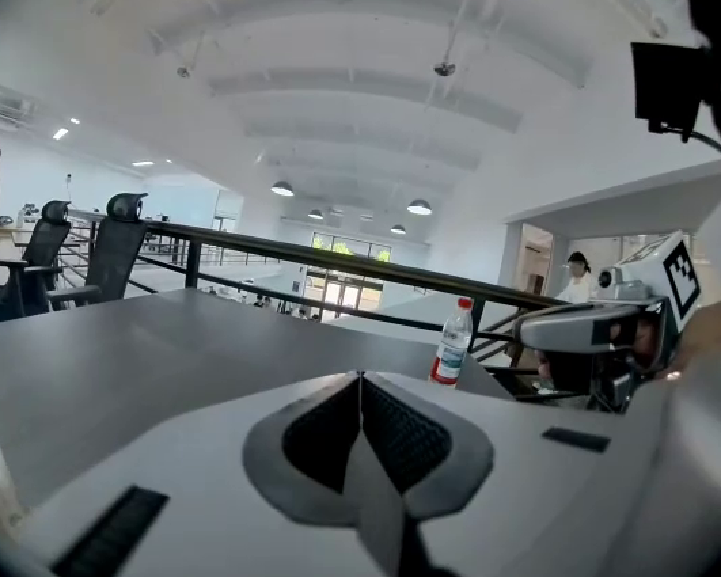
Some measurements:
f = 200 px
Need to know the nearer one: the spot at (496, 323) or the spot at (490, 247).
The spot at (496, 323) is the nearer one.
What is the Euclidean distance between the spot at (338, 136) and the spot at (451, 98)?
It comes to 2.40 metres.
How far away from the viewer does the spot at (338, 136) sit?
The depth is 3.67 metres.
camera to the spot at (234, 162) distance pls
Estimated at 3.86 metres.
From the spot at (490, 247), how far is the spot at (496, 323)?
Around 1.84 metres, point to point.
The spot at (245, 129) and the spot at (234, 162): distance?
Around 0.82 metres, point to point.
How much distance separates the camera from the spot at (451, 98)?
I'd say 2.20 metres.
